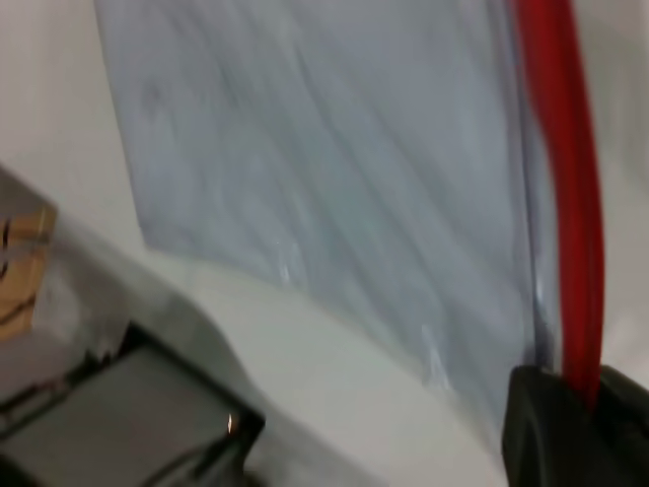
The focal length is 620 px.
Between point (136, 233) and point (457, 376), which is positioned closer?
point (457, 376)

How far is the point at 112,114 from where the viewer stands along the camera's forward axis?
0.895 ft

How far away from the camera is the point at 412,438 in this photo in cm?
27.0

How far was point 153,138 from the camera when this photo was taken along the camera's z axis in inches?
10.57

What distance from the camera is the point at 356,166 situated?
234 mm

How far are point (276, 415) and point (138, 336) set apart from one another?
8.4cm

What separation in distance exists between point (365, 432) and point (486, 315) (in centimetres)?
8.5

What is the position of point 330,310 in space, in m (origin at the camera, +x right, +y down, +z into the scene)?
(0.005, 0.027, 0.265)

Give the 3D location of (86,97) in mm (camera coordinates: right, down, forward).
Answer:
(-103, -67, 275)

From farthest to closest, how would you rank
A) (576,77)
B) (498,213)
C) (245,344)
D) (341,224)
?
1. (245,344)
2. (341,224)
3. (498,213)
4. (576,77)

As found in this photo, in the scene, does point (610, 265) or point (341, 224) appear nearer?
point (610, 265)

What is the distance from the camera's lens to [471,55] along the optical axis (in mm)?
200

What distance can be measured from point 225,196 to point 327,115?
2.44 inches

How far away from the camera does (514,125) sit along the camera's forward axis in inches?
7.95

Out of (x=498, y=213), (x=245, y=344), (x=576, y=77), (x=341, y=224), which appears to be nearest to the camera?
(x=576, y=77)

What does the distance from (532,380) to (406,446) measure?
16.7cm

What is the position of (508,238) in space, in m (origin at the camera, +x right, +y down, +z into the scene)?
(0.067, -0.004, 0.220)

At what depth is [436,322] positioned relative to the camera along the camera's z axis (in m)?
0.246

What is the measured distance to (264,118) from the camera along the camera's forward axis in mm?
242

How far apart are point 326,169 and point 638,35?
0.113 m

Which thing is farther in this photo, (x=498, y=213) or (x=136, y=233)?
(x=136, y=233)

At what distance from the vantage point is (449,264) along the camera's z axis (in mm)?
234

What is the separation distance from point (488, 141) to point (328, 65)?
63 millimetres
